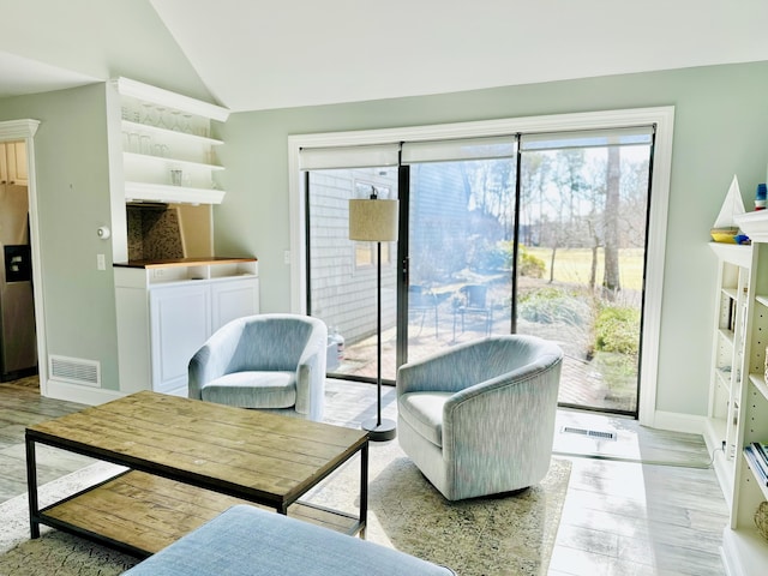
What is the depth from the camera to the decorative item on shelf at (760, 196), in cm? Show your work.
Edge pixels: (760, 183), (760, 210)
Real size across the line of sight: about 14.8 cm
Size in the image = 210 - 183 = 27 px
Focal length: about 540 px
Depth = focal length * real size / size in the image = 540 * 14.8 / 27 = 296.0 cm
